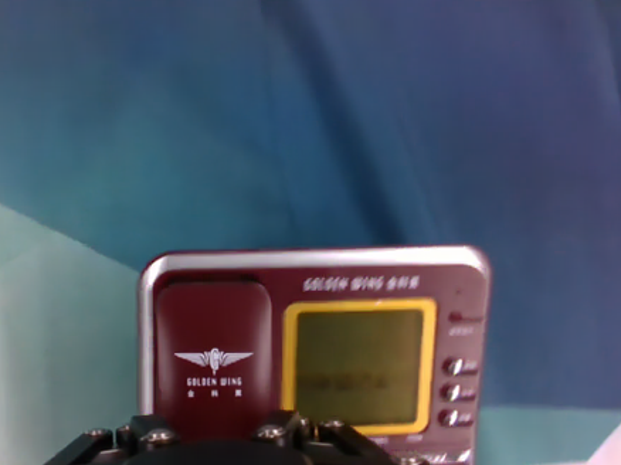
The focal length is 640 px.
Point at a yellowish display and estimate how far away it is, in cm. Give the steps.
Location: (360, 342)
Opposite edges: (283, 364), (429, 368)
Apparent size = √((429 − 283)² + (368 − 364)²) = 146 px
Actual size ≈ 7.1 cm
Distance from the camera = focal length × actual size ÷ apparent size = 640 × 7.1 ÷ 146 = 31.1 cm
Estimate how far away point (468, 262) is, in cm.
29.8
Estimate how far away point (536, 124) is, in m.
0.378
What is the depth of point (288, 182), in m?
0.363
